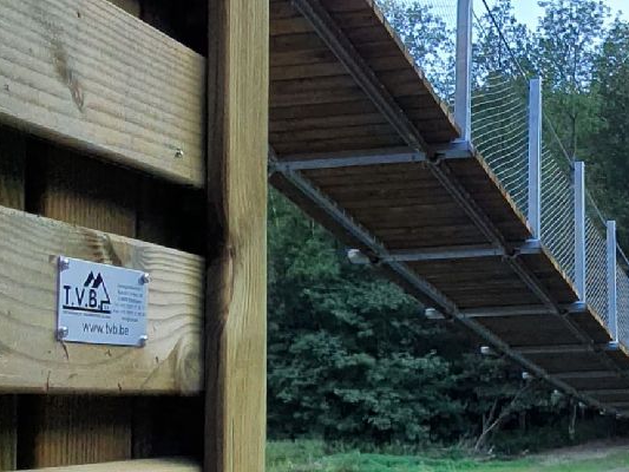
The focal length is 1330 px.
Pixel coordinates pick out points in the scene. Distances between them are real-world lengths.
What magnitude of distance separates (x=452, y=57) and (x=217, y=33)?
4041mm

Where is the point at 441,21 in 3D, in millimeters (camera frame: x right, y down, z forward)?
(466, -787, 4893)

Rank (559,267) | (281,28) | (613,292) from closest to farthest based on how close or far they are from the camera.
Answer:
(281,28) < (559,267) < (613,292)

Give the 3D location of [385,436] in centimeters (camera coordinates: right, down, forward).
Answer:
(109, 307, 2059)

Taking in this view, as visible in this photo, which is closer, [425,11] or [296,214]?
[425,11]

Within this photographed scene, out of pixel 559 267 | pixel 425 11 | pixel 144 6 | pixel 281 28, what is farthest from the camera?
pixel 559 267

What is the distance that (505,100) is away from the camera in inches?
220

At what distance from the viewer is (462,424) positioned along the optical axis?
20681mm

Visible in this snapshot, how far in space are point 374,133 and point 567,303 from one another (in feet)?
6.51

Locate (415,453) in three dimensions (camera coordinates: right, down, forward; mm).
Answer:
(1464, 3150, 19324)

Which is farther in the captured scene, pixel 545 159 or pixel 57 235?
pixel 545 159

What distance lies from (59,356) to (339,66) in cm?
361

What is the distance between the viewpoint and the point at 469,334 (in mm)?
7996

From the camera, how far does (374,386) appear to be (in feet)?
67.7

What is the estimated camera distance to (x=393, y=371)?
67.0 ft

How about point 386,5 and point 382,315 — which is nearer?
point 386,5

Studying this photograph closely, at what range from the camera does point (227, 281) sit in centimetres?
98

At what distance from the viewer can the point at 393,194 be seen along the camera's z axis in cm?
554

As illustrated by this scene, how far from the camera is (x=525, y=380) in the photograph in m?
19.9

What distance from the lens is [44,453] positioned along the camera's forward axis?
2.90ft

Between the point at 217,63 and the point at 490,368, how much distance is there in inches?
768

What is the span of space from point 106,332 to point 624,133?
73.3 ft

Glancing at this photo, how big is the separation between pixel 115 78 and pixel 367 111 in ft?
12.6
